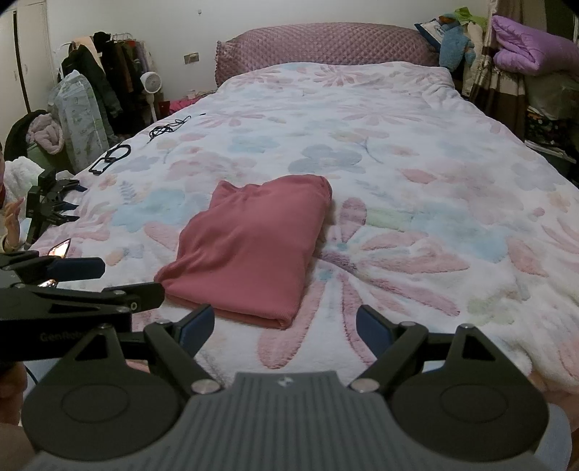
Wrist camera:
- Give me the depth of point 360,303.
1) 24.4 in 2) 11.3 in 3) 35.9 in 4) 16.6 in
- 2) 11.3 in
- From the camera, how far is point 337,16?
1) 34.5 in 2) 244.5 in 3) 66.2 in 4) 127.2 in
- 3) 66.2 in
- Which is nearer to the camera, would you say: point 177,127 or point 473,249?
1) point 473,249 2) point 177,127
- 1) point 473,249
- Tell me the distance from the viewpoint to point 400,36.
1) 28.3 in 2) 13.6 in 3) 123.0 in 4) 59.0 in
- 4) 59.0 in
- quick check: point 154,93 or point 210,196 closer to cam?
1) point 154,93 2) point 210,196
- 2) point 210,196
